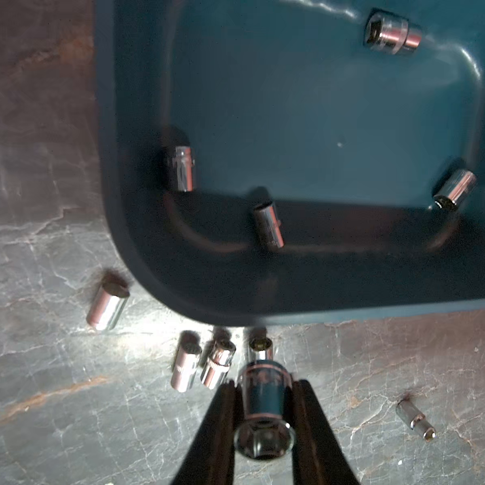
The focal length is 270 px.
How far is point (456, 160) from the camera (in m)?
0.204
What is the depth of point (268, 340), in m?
0.185
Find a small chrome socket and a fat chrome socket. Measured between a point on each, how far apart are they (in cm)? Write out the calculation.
Small chrome socket: pixel (391, 36), depth ≈ 15.7 cm
Fat chrome socket: pixel (222, 354), depth ≈ 17.1 cm
Difference in the image plane ≈ 20.4 cm
Depth difference = 17.1 − 15.7 = 1.4 cm
Total distance = √(difference in the image plane² + depth difference²) = √(20.4² + 1.4²) = 20.4 cm
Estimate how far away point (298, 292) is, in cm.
13.3
